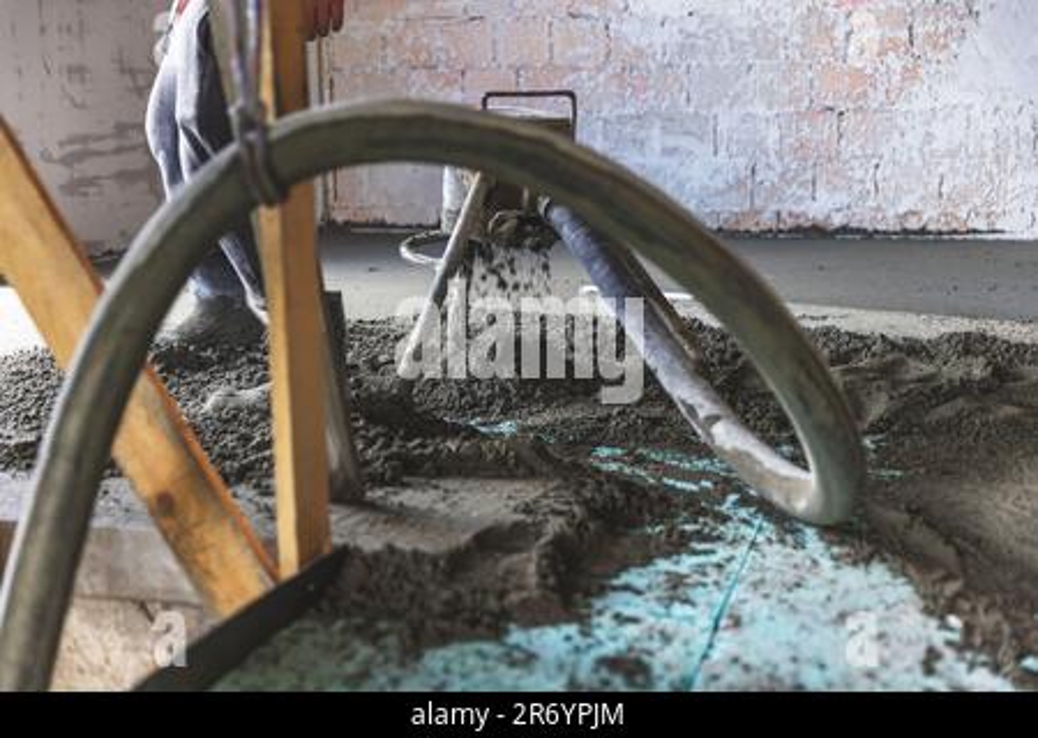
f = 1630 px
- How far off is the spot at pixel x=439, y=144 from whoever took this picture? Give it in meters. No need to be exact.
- 2.4 meters
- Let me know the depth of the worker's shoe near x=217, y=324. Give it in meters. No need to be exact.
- 4.2 meters
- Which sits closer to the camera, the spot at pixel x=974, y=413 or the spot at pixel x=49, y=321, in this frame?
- The spot at pixel x=49, y=321
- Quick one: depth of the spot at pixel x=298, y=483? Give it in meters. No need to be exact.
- 2.7 meters
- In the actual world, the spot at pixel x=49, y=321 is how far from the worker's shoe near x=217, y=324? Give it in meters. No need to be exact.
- 1.4 meters
